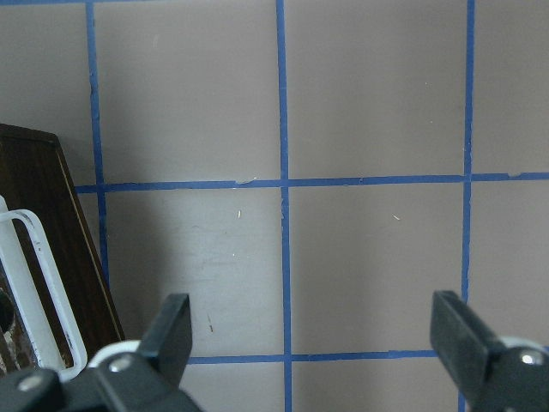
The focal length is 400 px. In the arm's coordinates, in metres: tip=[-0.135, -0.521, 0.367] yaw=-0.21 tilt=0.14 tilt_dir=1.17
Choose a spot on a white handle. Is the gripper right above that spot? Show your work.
White handle: at (14, 262)
Spot straight below the gripper: (289, 215)
Offset right in the image: about -0.251 m
Offset up in the image: about -0.024 m
Image right, in the arm's axes = (cos(yaw), sin(yaw)) = (cos(-0.21), sin(-0.21)) = (0.978, -0.208)
Image up, in the arm's axes = (-sin(yaw), cos(yaw)) = (0.208, 0.978)
Move = offset right * image right + offset up * image up = -0.251 * (0.978, -0.208) + (-0.024) * (0.208, 0.978) = (-0.250, 0.029) m
New position = tip + move = (-0.135, -0.521) + (-0.250, 0.029) = (-0.385, -0.492) m
Length of the move = sqrt((-0.250)^2 + 0.029^2) = 0.252 m
Lined up (within 0.02 m)? 0.252 >= 0.02, so no
